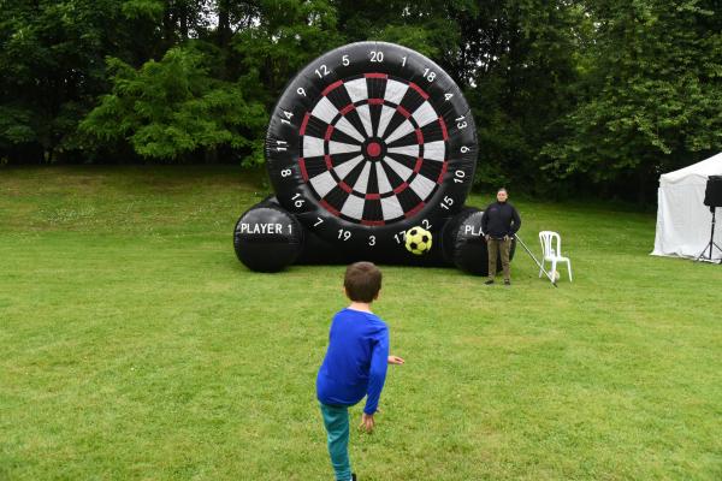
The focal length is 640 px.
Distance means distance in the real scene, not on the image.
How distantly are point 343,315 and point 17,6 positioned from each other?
1990 centimetres

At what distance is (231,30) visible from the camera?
21703 millimetres

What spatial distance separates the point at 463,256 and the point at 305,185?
244 centimetres

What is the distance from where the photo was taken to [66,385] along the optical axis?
169 inches

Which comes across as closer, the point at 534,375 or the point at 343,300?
the point at 534,375

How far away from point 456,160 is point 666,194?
5620 millimetres

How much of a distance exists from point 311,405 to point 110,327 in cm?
265

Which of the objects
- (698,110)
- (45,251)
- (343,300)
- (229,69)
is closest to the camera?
(343,300)

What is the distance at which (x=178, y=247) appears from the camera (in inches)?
474

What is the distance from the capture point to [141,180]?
18.5 metres

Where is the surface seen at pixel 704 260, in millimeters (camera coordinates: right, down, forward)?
(6137, 355, 11375)

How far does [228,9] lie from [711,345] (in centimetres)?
1862

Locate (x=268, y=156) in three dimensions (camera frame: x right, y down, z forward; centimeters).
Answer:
(-130, -118, 898)

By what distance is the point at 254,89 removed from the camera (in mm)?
19281

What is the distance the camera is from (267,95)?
19.5 m

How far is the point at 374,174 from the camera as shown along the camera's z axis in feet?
29.8

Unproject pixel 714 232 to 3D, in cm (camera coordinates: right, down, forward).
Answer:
(635, -14, 1145)

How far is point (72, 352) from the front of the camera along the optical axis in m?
4.99

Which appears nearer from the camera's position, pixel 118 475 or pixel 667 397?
pixel 118 475

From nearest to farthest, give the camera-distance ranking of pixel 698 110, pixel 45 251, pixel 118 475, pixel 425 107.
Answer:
pixel 118 475
pixel 425 107
pixel 45 251
pixel 698 110

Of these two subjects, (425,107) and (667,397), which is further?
(425,107)

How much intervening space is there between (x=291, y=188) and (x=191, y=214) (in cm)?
751

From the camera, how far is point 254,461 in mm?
3277
